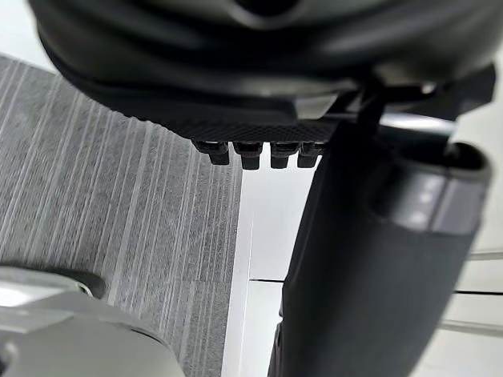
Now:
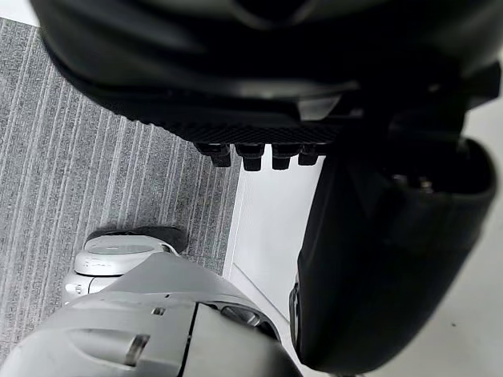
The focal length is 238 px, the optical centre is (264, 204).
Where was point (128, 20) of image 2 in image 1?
on the gripper
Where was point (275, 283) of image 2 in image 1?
hidden
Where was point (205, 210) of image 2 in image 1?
[213, 237]
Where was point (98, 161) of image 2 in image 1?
[118, 195]
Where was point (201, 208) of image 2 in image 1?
[210, 236]
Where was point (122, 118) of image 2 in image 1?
[141, 158]
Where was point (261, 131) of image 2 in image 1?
on the gripper
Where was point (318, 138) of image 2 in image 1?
on the gripper
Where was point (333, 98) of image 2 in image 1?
on the gripper
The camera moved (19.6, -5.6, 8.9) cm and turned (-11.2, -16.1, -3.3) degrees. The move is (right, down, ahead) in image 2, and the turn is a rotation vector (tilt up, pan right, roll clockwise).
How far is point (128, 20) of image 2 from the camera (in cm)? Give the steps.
In image 1: it moves with the camera, so can't triangulate
Depth: about 4.0 cm
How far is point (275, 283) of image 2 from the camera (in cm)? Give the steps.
In image 1: hidden, so can't triangulate
Depth: about 27.0 cm
